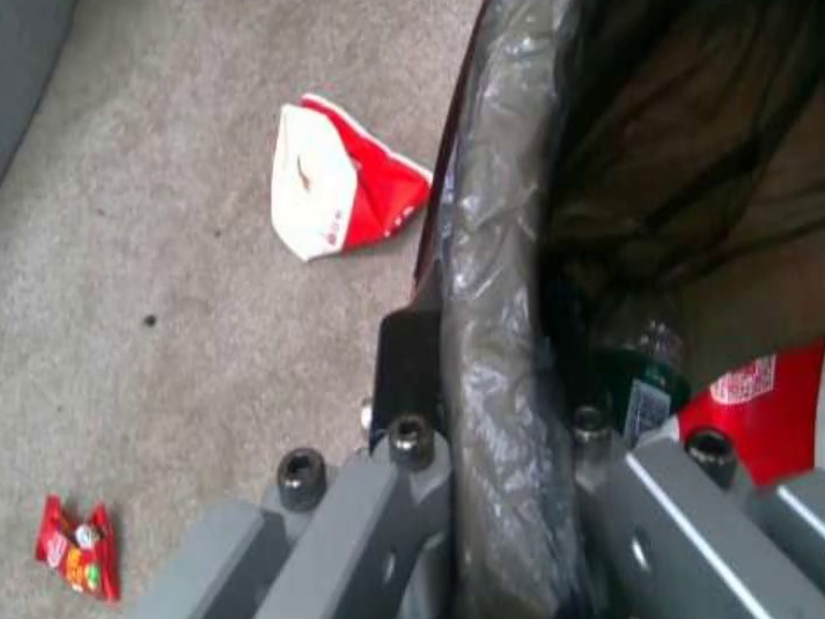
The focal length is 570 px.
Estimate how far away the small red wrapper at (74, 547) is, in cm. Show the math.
Actual span ≈ 6.6 cm
Edges: (37, 541), (118, 556)
Span in the image = √((118 − 37)² + (556 − 541)²) = 82 px
Distance from the camera = focal length × actual span / span in the image = 570 × 6.6 / 82 = 45.9 cm
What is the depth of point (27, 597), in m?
0.440
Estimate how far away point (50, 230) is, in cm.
57.1
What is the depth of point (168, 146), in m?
0.600
